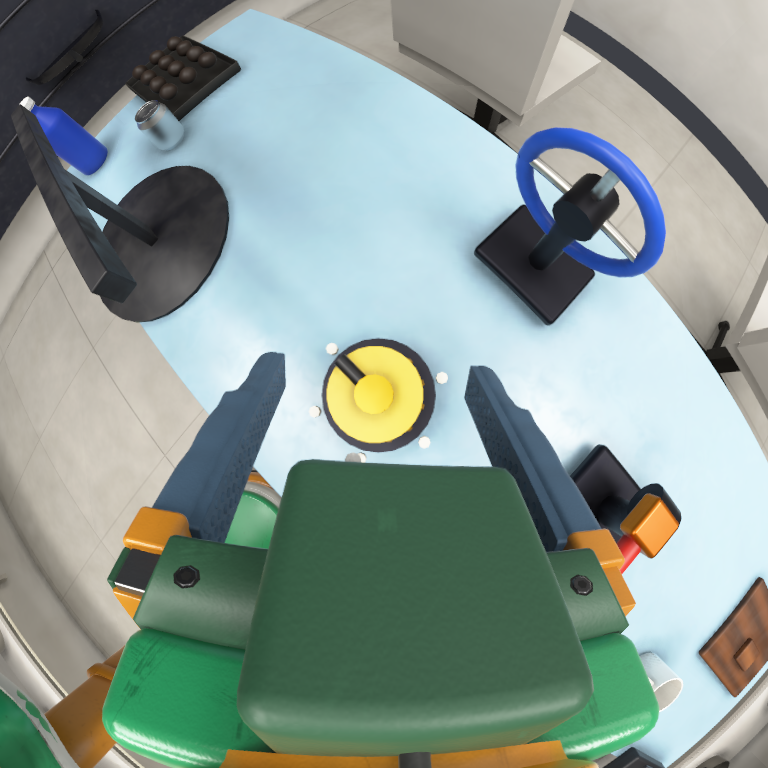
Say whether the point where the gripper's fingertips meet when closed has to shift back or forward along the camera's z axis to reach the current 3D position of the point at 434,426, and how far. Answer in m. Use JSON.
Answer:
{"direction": "forward", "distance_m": 0.281}

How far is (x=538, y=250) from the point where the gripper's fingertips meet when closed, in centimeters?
31.4

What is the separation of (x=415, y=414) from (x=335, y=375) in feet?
0.272

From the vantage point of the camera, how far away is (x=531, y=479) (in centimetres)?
9.9

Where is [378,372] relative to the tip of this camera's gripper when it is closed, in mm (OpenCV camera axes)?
(-2, -7, 188)

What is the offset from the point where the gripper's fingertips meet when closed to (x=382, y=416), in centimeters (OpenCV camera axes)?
(0.2, 3.4, 18.6)

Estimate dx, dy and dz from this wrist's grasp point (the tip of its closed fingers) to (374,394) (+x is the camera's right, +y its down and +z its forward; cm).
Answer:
(-0.6, 1.3, 17.8)

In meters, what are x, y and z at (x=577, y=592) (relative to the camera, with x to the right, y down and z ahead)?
(0.033, 0.036, 0.054)

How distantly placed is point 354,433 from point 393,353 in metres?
0.083

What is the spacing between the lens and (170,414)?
128.2 centimetres

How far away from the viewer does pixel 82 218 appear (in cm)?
24.1

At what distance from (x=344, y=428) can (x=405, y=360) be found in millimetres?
85

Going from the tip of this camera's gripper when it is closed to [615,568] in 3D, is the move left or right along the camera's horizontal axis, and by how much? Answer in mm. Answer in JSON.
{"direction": "right", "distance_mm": 56}

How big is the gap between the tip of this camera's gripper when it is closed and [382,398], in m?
0.178

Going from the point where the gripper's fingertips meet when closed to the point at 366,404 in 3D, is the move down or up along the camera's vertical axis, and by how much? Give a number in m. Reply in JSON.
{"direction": "down", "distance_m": 0.022}

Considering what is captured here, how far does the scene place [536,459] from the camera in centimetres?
10.6

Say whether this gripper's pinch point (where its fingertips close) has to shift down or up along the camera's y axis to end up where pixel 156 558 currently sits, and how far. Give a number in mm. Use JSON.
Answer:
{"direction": "down", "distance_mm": 38}

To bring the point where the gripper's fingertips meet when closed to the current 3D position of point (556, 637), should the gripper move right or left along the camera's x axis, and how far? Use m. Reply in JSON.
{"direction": "right", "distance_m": 0.019}

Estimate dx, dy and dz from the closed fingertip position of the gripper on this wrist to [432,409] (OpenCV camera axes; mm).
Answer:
(53, 30, 227)

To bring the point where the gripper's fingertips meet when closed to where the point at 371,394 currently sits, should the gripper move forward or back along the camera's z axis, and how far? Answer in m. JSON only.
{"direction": "forward", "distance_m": 0.178}
